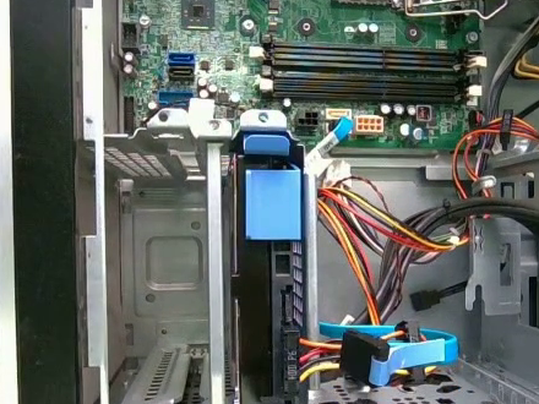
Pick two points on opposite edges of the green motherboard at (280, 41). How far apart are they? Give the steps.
Actual size ≈ 24.0 cm
Edge pixels: (121, 41), (478, 41)
Apparent size = 478 − 121 = 357 px
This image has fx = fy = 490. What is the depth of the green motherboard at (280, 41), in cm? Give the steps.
Distance = focal length × actual size ÷ apparent size = 490 × 24.0 ÷ 357 = 32.9 cm
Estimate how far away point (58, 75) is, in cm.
15.4
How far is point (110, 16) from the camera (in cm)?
28.7
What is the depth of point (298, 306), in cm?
18.9
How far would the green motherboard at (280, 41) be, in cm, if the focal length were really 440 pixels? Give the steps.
Distance = focal length × actual size ÷ apparent size = 440 × 24.0 ÷ 357 = 29.6 cm
